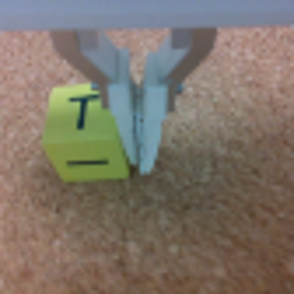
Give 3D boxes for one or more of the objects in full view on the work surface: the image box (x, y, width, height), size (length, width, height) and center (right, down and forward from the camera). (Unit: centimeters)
yellow cube: [42, 84, 88, 98]; [3.7, 3.1, 3.9]; [-3.0, -0.5, 18.0] cm

